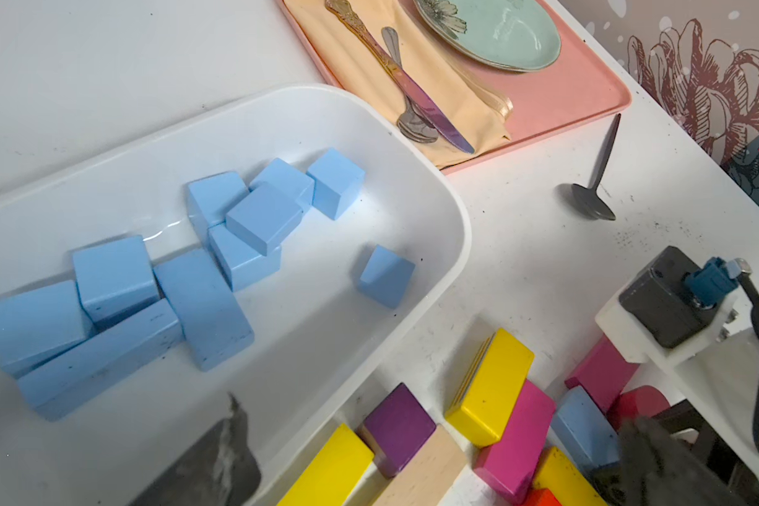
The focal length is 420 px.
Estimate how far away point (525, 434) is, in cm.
25.1
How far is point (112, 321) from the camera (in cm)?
21.6
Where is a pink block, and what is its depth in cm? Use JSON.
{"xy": [506, 464], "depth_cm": 23.9}
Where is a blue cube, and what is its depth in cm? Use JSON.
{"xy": [85, 371], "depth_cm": 18.7}
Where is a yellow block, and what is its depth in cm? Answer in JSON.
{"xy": [485, 399], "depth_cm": 24.2}
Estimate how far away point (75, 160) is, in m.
0.268
